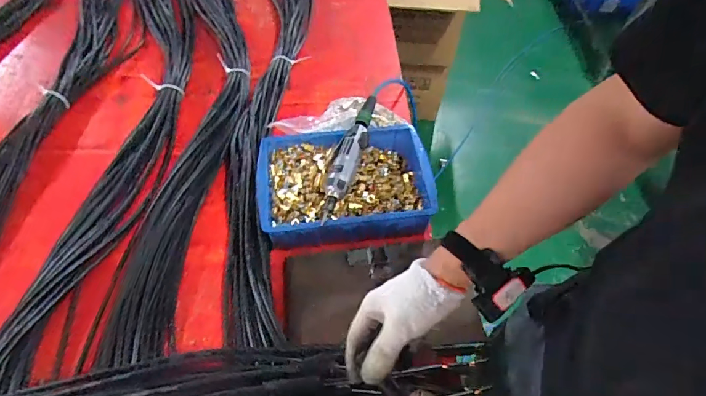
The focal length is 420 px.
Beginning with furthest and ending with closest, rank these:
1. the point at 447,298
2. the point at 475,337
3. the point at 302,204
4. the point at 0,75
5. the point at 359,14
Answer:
the point at 359,14, the point at 0,75, the point at 302,204, the point at 475,337, the point at 447,298

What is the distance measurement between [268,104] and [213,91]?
0.547ft

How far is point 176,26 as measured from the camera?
1.039m

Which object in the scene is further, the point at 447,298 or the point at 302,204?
the point at 302,204

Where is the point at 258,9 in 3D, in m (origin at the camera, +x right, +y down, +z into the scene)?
(-0.285, -0.570, 1.256)

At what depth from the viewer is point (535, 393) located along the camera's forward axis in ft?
1.712

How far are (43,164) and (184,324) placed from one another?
49.5cm

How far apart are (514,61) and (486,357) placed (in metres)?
2.381

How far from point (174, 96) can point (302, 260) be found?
0.487 metres

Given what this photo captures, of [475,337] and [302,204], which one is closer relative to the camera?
[475,337]

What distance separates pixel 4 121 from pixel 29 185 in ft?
0.739

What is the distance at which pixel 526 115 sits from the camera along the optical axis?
7.682ft

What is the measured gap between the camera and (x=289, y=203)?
0.705 meters

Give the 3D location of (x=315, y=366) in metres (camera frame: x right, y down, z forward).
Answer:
(-0.051, 0.229, 0.564)

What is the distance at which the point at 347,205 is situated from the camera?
0.710m

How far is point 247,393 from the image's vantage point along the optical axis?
547 millimetres

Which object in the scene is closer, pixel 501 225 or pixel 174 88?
pixel 501 225

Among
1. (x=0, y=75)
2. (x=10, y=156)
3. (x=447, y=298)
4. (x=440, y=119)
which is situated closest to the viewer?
(x=447, y=298)

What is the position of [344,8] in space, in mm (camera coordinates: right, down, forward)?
(-27, -564, 1238)

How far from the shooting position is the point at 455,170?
1909 millimetres

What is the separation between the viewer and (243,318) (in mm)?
636

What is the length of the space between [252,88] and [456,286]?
0.673 m

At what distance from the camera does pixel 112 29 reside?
41.80 inches
